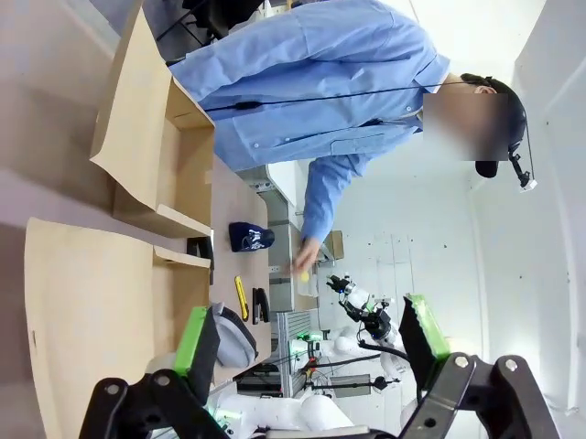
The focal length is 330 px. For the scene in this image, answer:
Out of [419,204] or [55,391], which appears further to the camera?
[419,204]

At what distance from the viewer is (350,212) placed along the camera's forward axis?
368.1cm

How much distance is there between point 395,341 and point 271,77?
0.939m

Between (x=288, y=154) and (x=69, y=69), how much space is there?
616 millimetres

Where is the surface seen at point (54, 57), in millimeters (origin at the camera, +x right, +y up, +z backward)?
(-328, 230, -329)

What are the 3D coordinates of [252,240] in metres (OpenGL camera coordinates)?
(-0.117, -0.048, -0.952)

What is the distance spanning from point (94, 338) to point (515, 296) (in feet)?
10.659

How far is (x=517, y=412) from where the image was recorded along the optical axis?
0.070 m

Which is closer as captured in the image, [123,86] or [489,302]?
[123,86]

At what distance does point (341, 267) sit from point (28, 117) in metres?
3.381

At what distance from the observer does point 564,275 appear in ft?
5.990

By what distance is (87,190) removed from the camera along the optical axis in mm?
409

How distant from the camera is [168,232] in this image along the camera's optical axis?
1.920ft

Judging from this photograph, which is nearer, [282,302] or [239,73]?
[239,73]

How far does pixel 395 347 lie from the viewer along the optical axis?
1.088 m

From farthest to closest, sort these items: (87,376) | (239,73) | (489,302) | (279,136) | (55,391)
(489,302), (279,136), (239,73), (87,376), (55,391)

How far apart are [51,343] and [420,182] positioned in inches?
151.93

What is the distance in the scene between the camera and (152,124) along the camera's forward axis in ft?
1.397

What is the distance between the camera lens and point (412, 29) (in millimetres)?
618

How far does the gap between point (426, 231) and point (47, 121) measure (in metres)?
3.611

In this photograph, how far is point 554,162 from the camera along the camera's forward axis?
6.196ft

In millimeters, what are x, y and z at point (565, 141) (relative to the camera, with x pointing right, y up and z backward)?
(1913, 584, -1713)

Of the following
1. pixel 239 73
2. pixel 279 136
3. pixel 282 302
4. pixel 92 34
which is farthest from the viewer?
pixel 282 302
